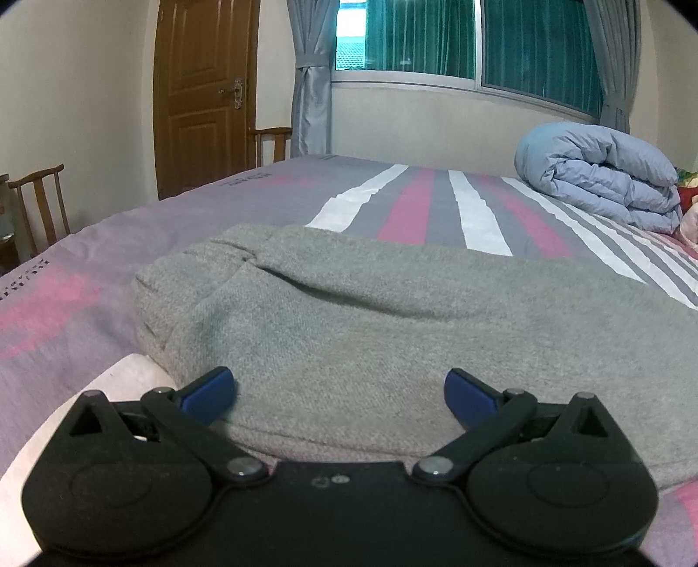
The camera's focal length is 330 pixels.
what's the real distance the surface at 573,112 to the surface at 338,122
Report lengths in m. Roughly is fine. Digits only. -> 1.3
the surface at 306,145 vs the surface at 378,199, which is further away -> surface at 306,145
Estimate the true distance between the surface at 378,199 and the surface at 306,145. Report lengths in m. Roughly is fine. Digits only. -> 1.2
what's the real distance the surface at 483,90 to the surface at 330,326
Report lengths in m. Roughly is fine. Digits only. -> 1.8
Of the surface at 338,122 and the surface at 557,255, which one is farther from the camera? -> surface at 338,122
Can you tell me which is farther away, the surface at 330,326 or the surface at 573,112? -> surface at 573,112
